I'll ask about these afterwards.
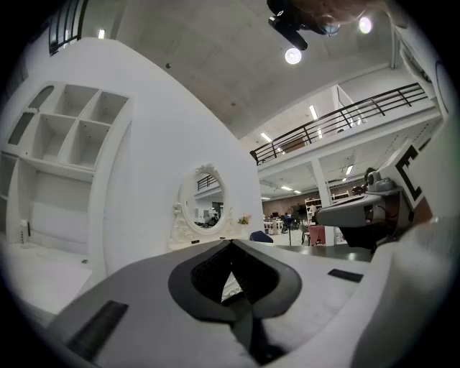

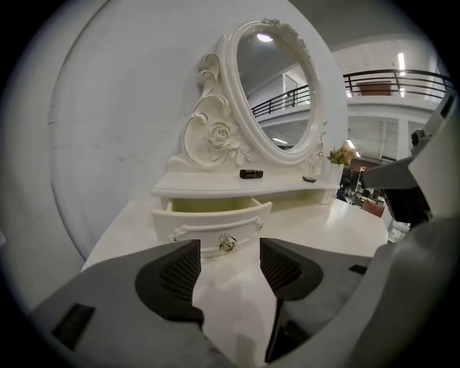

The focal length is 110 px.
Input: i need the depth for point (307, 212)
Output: 33.1 cm
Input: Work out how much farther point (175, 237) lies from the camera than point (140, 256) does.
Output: 5.6 cm
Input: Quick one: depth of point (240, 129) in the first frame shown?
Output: 545.4 cm
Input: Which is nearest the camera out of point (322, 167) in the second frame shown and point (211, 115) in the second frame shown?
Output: point (211, 115) in the second frame shown
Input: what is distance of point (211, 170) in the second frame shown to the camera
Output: 28.2 cm
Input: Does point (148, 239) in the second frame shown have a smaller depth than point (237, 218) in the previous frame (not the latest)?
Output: yes
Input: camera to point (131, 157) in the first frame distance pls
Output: 68.4 cm
